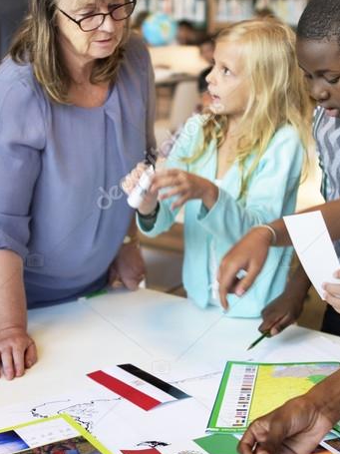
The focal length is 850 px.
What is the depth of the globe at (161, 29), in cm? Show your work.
Opposite edges: (140, 28), (177, 28)
True span ≈ 29.0 cm
Span in pixels = 177 - 140 = 37 px
Distance = focal length * true span / span in pixels = 850 * 29.0 / 37 = 666.2 cm
